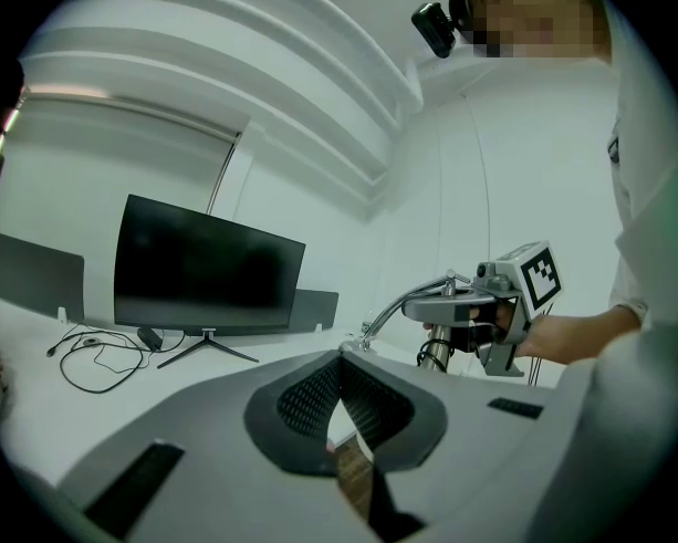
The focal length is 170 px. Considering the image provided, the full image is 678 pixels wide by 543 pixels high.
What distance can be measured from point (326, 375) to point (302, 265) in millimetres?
860

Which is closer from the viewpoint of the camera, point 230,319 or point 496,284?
point 496,284

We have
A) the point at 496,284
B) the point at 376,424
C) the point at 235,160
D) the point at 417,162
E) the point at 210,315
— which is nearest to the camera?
the point at 376,424

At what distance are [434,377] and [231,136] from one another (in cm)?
118.5

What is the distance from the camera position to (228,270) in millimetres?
468

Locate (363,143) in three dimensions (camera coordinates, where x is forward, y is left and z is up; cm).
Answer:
(97.7, -16.5, 88.4)

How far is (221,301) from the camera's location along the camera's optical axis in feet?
1.52

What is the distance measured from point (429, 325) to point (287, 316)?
0.58 metres

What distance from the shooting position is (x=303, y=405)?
0.06 meters

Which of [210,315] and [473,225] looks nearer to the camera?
[210,315]

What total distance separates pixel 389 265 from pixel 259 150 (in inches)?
41.26

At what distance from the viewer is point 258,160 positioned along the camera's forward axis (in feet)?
2.21

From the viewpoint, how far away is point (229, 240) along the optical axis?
0.46 meters

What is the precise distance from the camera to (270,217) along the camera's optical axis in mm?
760

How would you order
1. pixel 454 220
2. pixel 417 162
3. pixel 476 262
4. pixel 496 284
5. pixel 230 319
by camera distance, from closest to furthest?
pixel 496 284, pixel 230 319, pixel 476 262, pixel 454 220, pixel 417 162

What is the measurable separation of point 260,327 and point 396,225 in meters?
1.07

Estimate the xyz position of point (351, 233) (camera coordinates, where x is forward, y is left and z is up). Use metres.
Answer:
(1.152, -0.085, 0.265)

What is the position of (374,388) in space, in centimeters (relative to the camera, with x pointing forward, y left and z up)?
(6.6, -1.6, -5.4)

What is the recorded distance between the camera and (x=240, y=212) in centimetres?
66.2

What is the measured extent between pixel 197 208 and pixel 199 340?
0.62 meters

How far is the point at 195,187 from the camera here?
2.061 ft

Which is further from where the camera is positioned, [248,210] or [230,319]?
[248,210]

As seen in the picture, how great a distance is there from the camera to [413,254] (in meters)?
1.05
